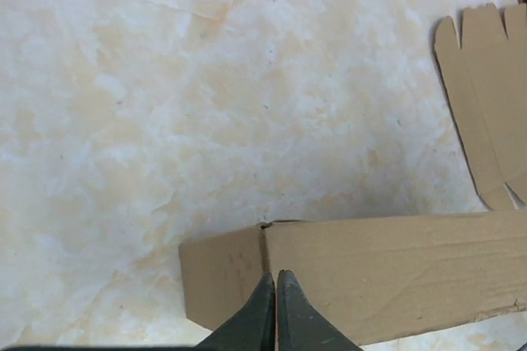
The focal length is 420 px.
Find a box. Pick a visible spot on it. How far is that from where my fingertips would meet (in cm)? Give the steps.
Where the fingertips would meet: at (278, 280), depth ≈ 14.9 cm
Box: at (400, 275), depth ≈ 20.4 cm
Ahead = object depth − fingertip depth = 20.4 − 14.9 = 5.5 cm
Right of the fingertips ≈ 6.0 cm
Down from the fingertips ≈ 0.5 cm
Straight-line distance = √(ahead² + right² + down²) = √(5.5² + 6.0² + 0.5²) = 8.2 cm
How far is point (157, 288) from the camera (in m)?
0.338
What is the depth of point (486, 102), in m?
0.513
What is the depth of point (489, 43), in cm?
52.4
